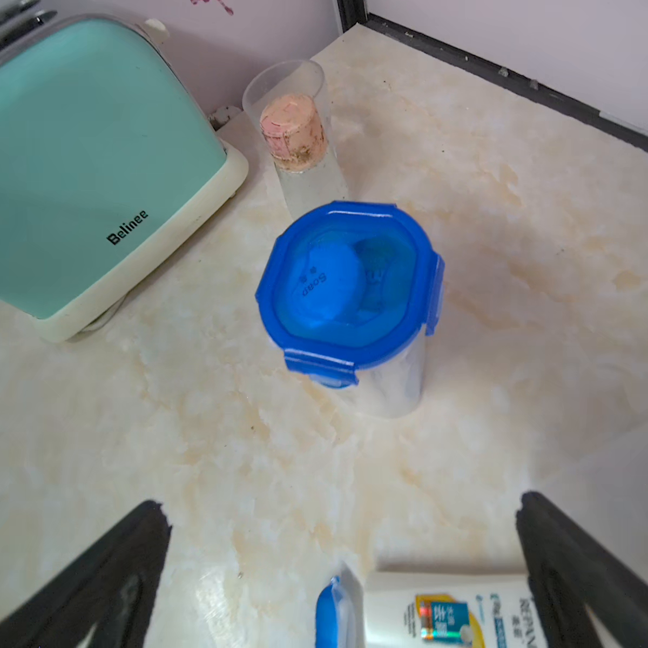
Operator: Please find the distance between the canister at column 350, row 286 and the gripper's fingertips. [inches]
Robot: Around 3.8 inches, I'd say.
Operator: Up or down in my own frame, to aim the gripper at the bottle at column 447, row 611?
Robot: Go down.
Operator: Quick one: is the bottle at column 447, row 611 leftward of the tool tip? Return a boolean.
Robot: False
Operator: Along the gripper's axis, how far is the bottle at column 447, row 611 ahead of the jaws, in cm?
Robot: Approx. 5.1 centimetres.
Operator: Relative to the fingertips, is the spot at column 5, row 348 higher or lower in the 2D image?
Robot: In the 2D image, the spot at column 5, row 348 appears higher than the fingertips.
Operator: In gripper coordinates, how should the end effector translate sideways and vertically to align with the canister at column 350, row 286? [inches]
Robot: It's 0.1 inches right and 0.9 inches up.
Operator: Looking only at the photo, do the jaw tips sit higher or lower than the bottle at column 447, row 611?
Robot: In the photo, the jaw tips appear higher than the bottle at column 447, row 611.
